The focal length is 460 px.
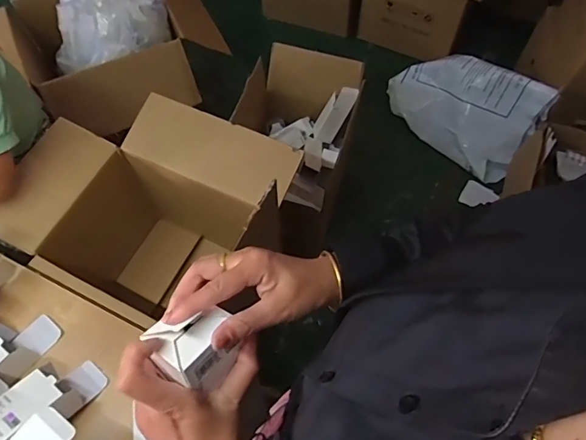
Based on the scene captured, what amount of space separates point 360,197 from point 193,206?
730 mm

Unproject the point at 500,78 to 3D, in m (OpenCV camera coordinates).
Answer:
(0.741, -0.506, 1.637)

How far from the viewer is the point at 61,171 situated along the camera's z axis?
42.38 inches

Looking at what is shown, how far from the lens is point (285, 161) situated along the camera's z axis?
1061 millimetres

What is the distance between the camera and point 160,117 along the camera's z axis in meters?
1.037

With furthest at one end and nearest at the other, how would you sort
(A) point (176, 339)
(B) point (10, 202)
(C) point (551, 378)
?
(B) point (10, 202)
(A) point (176, 339)
(C) point (551, 378)

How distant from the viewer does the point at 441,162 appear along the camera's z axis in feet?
6.174

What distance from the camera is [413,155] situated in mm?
1882

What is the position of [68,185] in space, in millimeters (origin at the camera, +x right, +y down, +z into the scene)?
(-523, -81, 1067)

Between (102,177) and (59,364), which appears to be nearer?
(59,364)

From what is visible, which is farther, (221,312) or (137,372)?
(221,312)

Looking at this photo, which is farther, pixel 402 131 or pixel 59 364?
pixel 402 131

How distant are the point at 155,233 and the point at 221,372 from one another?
3.207 feet

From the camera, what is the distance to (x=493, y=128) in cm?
172.2

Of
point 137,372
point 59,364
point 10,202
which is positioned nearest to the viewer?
point 137,372

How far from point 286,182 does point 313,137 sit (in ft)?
1.861

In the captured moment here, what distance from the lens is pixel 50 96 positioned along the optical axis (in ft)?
4.767

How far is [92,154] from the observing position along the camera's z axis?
1.096 m

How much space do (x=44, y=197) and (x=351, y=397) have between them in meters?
0.981

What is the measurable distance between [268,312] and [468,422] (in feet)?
0.684

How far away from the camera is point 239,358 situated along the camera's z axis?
1.364 feet

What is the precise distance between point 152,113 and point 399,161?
1104 mm

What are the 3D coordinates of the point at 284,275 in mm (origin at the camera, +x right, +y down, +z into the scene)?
(-8, 50, 412)
